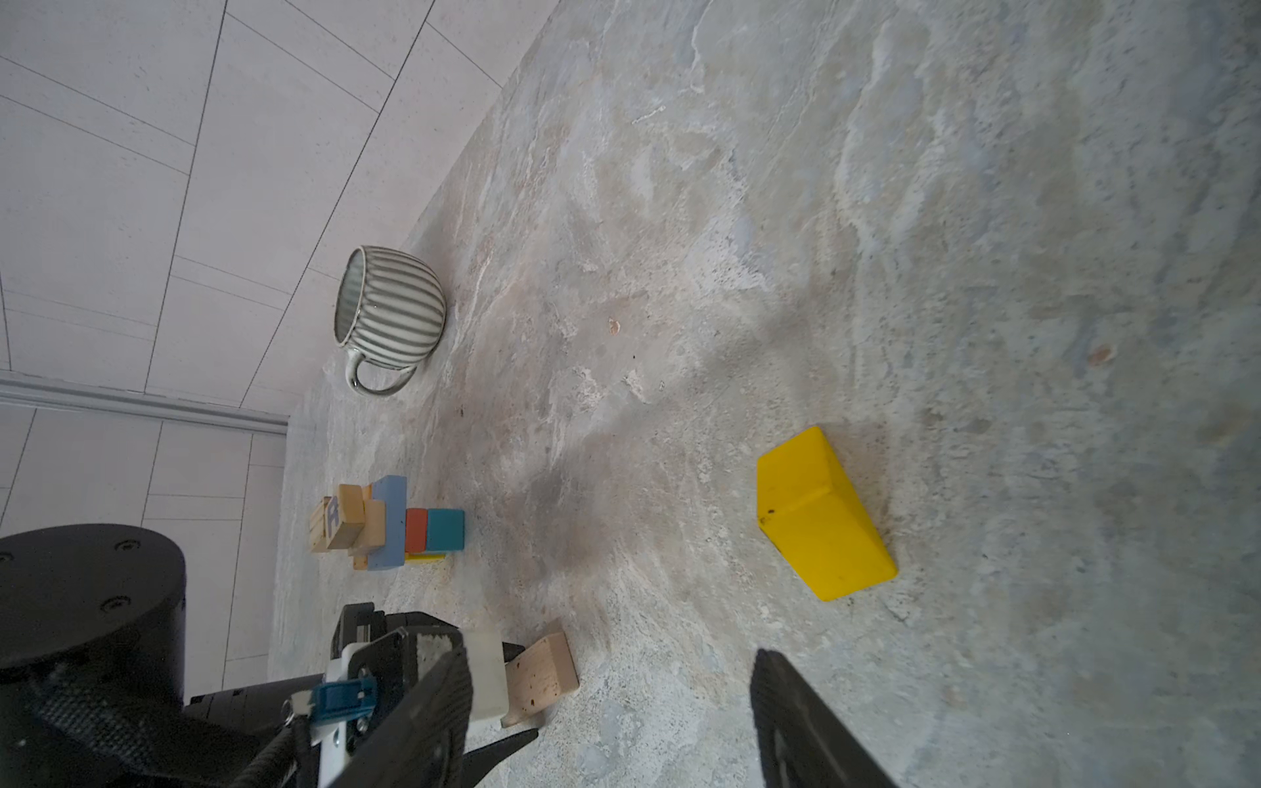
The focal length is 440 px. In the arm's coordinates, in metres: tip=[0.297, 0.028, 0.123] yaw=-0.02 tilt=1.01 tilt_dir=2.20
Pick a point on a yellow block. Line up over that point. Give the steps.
Yellow block: pixel (812, 515)
Where the gripper would land: (801, 624)
Gap right in the picture ≈ 0.018 m
Gap up in the picture ≈ 0.036 m
Picture right, in the arm's axes = (cos(yaw), sin(yaw)) = (cos(-0.02), sin(-0.02)) = (1.000, -0.020)
Picture up, in the arm's axes = (-sin(yaw), cos(yaw)) = (0.020, 1.000)
Move = gap right × picture right + gap up × picture up = 0.018 × (1.000, -0.020) + 0.036 × (0.020, 1.000) = (0.019, 0.036) m
New position = tip + move = (0.297, 0.028) + (0.019, 0.036) = (0.316, 0.064) m
Distance to move = √(0.019² + 0.036²) = 0.041 m
Lined up before the move (within 0.02 m)? 0.041 ≥ 0.02, so no
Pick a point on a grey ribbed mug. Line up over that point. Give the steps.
Grey ribbed mug: pixel (391, 302)
Where the gripper would land: (801, 624)
Gap right in the picture ≈ -0.292 m
Gap up in the picture ≈ 0.222 m
Picture right, in the arm's axes = (cos(yaw), sin(yaw)) = (cos(-0.02), sin(-0.02)) = (1.000, -0.020)
Picture up, in the arm's axes = (-sin(yaw), cos(yaw)) = (0.020, 1.000)
Move = gap right × picture right + gap up × picture up = -0.292 × (1.000, -0.020) + 0.222 × (0.020, 1.000) = (-0.288, 0.228) m
New position = tip + move = (0.297, 0.028) + (-0.288, 0.228) = (0.009, 0.256) m
Distance to move = √((-0.288)² + 0.228²) = 0.367 m
Lined up before the move (within 0.02 m)? 0.367 ≥ 0.02, so no
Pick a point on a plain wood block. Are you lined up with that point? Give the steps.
Plain wood block: pixel (540, 671)
Where the gripper would land: (801, 624)
Gap right in the picture ≈ -0.142 m
Gap up in the picture ≈ -0.032 m
Picture right, in the arm's axes = (cos(yaw), sin(yaw)) = (cos(-0.02), sin(-0.02)) = (1.000, -0.020)
Picture up, in the arm's axes = (-sin(yaw), cos(yaw)) = (0.020, 1.000)
Move = gap right × picture right + gap up × picture up = -0.142 × (1.000, -0.020) + (-0.032) × (0.020, 1.000) = (-0.143, -0.029) m
New position = tip + move = (0.297, 0.028) + (-0.143, -0.029) = (0.154, -0.001) m
Distance to move = √((-0.143)² + (-0.029)²) = 0.146 m
Lined up (within 0.02 m)? 0.146 ≥ 0.02, so no
